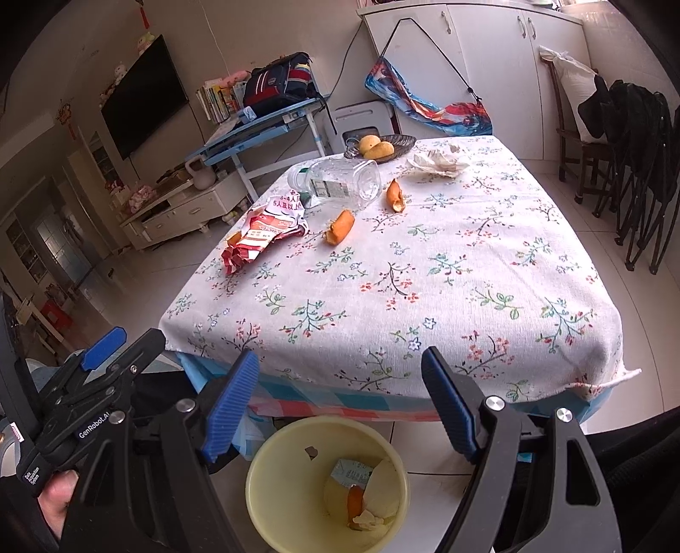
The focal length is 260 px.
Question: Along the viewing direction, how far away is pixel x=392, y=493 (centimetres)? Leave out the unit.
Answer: 34.2

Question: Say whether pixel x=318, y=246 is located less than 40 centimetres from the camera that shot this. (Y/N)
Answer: Y

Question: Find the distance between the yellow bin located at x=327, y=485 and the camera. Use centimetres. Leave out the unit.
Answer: 41.8

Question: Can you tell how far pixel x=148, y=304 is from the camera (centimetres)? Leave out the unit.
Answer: 135.9

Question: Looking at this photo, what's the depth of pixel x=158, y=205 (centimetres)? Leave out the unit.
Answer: 178.7

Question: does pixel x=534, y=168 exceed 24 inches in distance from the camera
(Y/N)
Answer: Y

